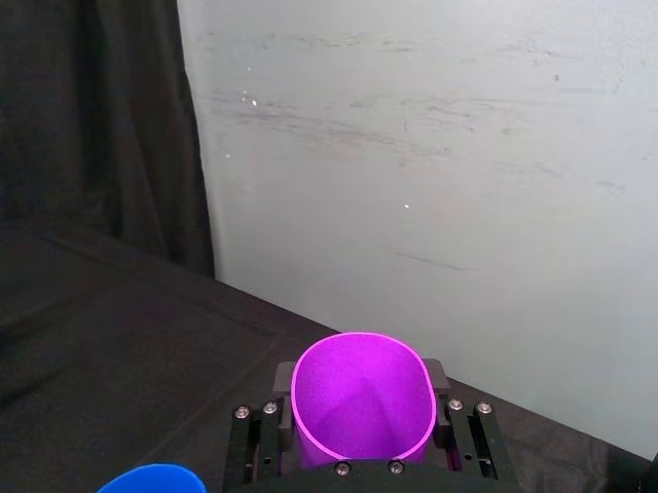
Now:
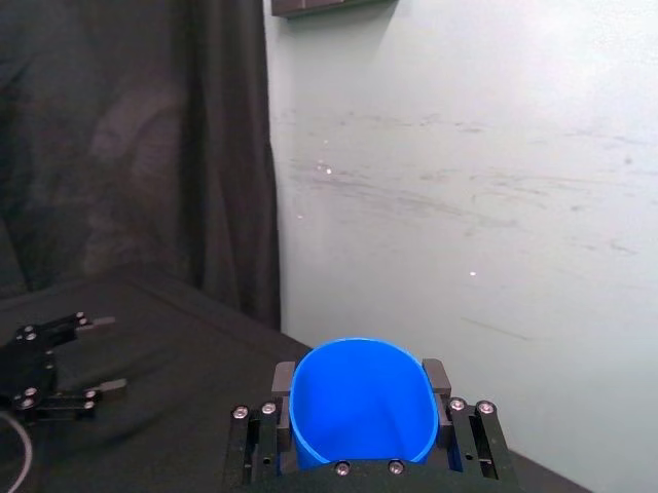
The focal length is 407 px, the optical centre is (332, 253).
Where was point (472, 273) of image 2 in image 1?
[405, 206]
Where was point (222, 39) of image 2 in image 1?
out of view
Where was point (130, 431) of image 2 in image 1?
[22, 390]
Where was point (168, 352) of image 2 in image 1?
[73, 303]
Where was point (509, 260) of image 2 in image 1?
[442, 189]
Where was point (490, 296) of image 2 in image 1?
[424, 228]
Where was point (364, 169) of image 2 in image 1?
[291, 99]
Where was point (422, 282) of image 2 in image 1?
[356, 219]
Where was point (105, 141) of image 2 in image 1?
out of view
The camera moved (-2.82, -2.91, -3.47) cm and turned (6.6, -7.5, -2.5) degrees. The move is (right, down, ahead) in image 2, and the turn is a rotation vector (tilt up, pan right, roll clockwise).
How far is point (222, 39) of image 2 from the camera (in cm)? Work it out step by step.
Match in image 1: out of view, so can't triangulate
Depth ≈ 78.4 cm
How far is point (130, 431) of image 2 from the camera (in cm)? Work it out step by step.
Match in image 1: (22, 390)
Lens distortion: small
Corrected for the turn = (22, 390) rotated by (-6.6, 7.5, 2.5) degrees = (82, 418)
Disparity in x = 82 - 130 = -48 px
Pixels from centre = 82 - 332 = -250 px
Depth = (focal length · move right - pixels from centre · move ahead) / disparity = (407 · (-2.82) - (-250) · (-3.47)) / (-48) = (-1147.74 - 867.5) / (-48) = -2015.24 / (-48) = 42.0 cm
